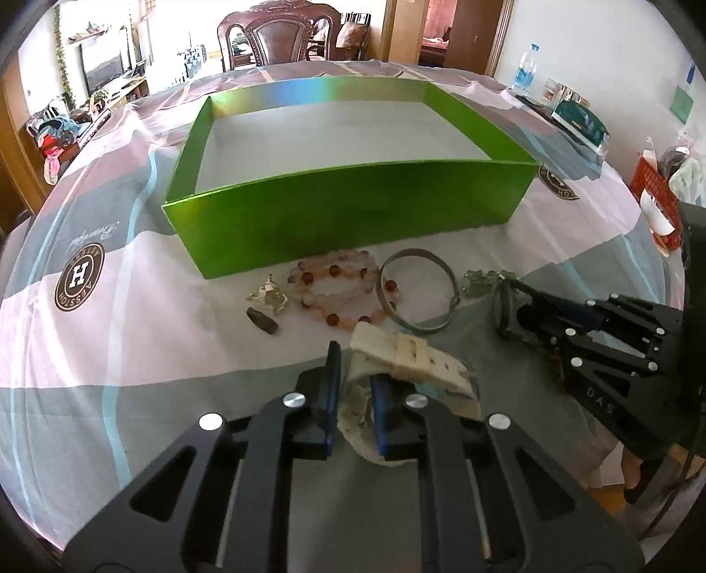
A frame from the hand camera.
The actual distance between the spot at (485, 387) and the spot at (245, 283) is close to 17 cm.
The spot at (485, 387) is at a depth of 15 cm.
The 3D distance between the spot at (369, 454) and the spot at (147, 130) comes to 56 cm.
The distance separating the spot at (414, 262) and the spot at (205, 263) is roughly 15 cm.
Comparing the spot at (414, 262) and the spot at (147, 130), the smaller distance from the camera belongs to the spot at (414, 262).
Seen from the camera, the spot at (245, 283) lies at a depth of 18 cm.
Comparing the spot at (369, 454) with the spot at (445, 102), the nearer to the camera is the spot at (369, 454).
